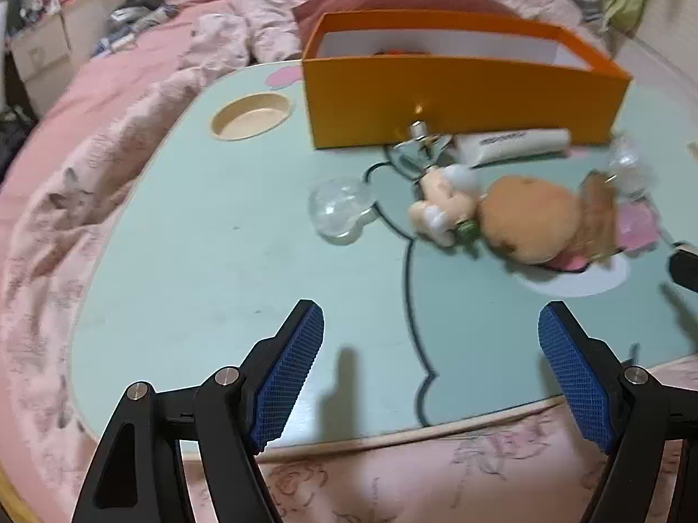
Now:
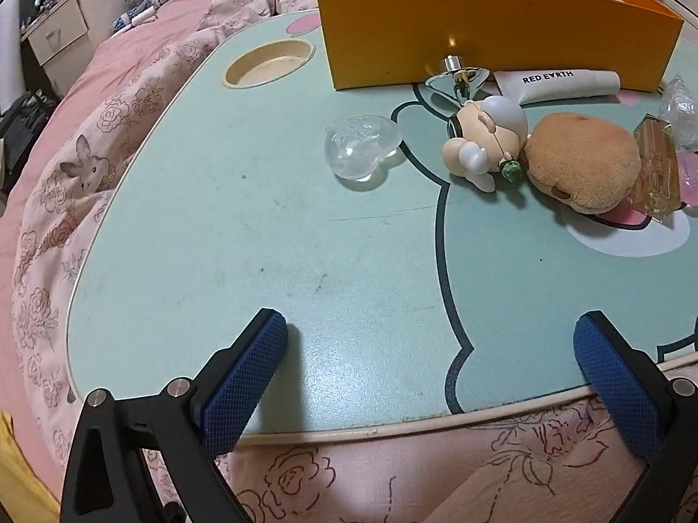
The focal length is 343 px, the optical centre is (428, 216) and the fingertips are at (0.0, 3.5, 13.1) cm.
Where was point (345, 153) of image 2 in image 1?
[326, 211]
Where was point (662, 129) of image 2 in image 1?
[603, 184]
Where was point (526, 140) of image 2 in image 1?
[480, 201]
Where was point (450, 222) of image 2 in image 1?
[415, 271]
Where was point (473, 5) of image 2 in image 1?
[438, 78]
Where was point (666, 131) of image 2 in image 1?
[607, 185]
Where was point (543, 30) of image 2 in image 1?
[500, 98]
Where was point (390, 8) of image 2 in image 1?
[365, 80]
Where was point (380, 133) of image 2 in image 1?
[356, 194]
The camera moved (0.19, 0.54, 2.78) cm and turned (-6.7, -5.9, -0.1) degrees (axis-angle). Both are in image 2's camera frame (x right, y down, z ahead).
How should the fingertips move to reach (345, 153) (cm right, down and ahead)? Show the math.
Same point in image 1: (326, 211)
Lens distortion: too large to triangulate
Depth by eye ≈ 15.5 cm
Right of the camera ≈ -3.9 cm
Down from the camera ≈ -2.9 cm
Offset = (right, down, depth) - fingertips = (-3.9, -2.9, 15.5) - (0.0, 3.5, 13.1) = (-3.9, -6.4, 2.4) cm
Between the fingers? no
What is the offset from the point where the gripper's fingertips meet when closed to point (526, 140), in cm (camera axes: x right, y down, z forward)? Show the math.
Same point in image 1: (480, 201)
Lens distortion: too large to triangulate
Depth by eye ≈ 14.3 cm
Right of the camera ≈ 4.3 cm
Down from the camera ≈ -3.3 cm
Offset = (right, down, depth) - fingertips = (4.3, -3.3, 14.3) - (0.0, 3.5, 13.1) = (4.3, -6.8, 1.2) cm
Between the fingers? no
